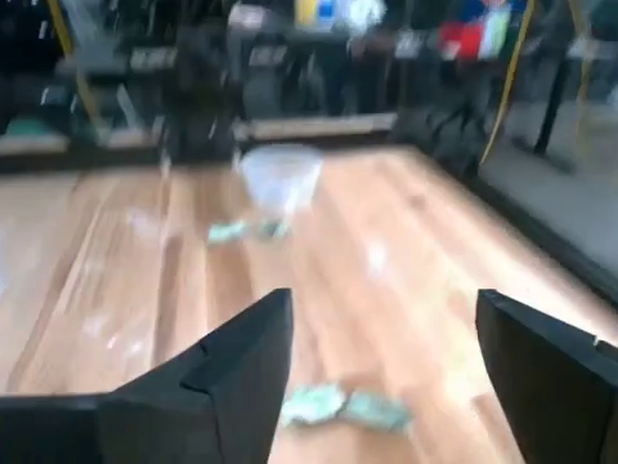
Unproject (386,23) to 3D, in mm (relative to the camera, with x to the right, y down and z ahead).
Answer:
(521, -1386, 2728)

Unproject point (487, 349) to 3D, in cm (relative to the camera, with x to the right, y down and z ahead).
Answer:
(4.2, 2.7, 9.3)

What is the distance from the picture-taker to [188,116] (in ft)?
2.165

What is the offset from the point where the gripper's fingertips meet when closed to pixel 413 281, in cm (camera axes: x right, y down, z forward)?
(8.6, 3.2, 30.9)

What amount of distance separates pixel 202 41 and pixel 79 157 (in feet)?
0.976

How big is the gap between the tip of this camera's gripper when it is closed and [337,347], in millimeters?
249

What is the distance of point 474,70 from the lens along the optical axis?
3039 mm

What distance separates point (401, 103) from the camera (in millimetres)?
3640

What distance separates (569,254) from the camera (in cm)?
42.6

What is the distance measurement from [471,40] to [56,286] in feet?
8.143

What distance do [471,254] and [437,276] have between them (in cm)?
6.3

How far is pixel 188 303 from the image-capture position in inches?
15.62

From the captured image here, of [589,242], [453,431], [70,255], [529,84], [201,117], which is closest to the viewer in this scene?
[453,431]

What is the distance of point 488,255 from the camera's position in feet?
1.479

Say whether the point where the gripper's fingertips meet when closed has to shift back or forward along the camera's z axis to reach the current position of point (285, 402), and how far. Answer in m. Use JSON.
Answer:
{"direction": "forward", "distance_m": 0.193}

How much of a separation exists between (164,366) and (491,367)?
0.069m

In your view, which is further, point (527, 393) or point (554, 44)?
point (554, 44)

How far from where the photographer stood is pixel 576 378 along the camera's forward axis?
6.2 cm

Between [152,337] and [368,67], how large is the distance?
2.678 m

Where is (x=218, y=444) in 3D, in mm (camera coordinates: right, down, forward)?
(-13, 30, 61)

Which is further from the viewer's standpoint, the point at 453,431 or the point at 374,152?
the point at 374,152

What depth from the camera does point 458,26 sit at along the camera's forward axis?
7.578 ft

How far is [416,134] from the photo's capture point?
772 mm

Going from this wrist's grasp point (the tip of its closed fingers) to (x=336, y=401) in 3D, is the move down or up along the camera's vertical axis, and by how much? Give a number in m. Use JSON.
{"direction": "down", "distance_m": 0.101}

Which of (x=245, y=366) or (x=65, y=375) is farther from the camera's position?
(x=65, y=375)

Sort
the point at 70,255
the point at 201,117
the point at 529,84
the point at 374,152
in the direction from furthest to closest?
1. the point at 529,84
2. the point at 374,152
3. the point at 201,117
4. the point at 70,255

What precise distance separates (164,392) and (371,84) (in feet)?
9.562
